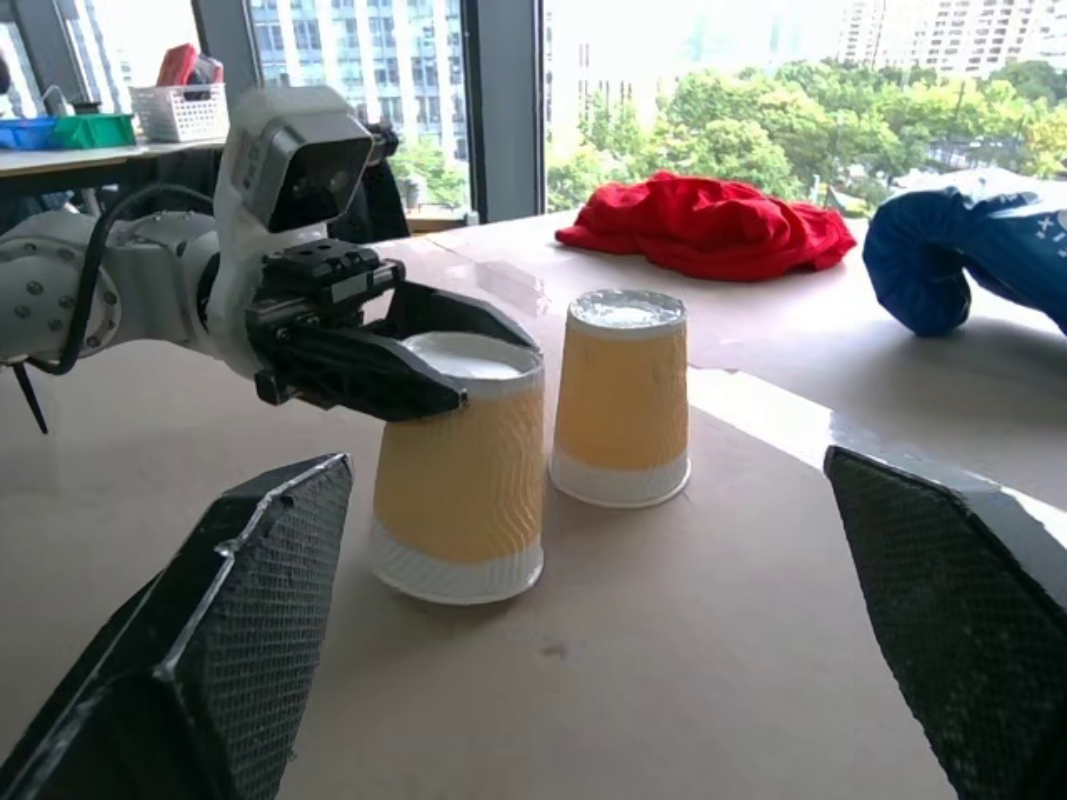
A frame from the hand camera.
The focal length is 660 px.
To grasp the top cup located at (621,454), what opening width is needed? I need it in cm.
6 centimeters

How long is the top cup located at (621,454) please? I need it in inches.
4 inches

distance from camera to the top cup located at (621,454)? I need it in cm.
30 centimeters

